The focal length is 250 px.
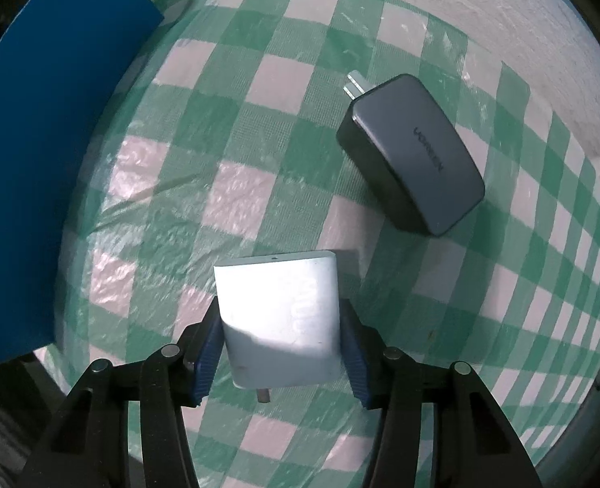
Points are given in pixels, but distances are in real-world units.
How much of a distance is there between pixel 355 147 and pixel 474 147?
8.6 centimetres

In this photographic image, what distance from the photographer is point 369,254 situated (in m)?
0.128

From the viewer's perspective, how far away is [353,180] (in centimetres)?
12.4

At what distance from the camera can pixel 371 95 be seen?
86mm

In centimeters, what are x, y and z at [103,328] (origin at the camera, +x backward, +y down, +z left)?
(-11.9, 5.6, 12.7)

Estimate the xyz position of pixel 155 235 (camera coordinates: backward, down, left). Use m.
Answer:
(-0.120, -0.004, 0.078)

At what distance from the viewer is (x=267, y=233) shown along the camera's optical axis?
126mm

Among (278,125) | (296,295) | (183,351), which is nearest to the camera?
(183,351)

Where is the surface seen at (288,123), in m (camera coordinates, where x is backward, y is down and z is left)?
(-0.121, -0.063, 0.005)

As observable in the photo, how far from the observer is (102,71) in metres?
0.102

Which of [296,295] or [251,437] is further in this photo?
[251,437]

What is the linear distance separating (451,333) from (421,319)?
2.7 cm

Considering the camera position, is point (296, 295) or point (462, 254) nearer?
point (296, 295)

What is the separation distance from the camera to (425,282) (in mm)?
129

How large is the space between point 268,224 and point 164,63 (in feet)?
0.410

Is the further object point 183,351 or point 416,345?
point 416,345

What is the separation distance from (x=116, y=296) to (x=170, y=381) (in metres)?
0.092

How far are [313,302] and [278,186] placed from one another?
0.199 feet

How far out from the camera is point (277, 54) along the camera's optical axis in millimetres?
114

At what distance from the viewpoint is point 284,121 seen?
0.395 feet

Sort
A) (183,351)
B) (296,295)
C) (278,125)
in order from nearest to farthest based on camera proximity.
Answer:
(183,351) → (296,295) → (278,125)

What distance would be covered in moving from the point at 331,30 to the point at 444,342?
204 mm

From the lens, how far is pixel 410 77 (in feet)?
0.278
